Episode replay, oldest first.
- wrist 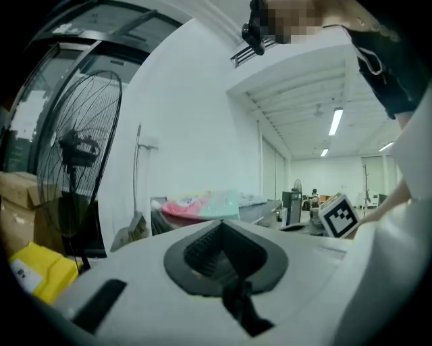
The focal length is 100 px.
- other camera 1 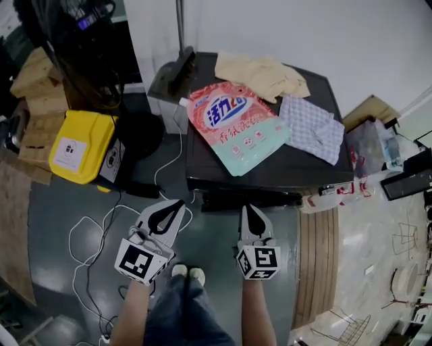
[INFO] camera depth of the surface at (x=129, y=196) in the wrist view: 0.58m
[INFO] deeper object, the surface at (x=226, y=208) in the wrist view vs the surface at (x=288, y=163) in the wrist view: the surface at (x=288, y=163) in the wrist view
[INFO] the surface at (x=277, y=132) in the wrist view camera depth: 2.84m
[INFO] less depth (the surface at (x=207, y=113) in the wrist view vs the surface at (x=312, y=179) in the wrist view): the surface at (x=207, y=113) in the wrist view
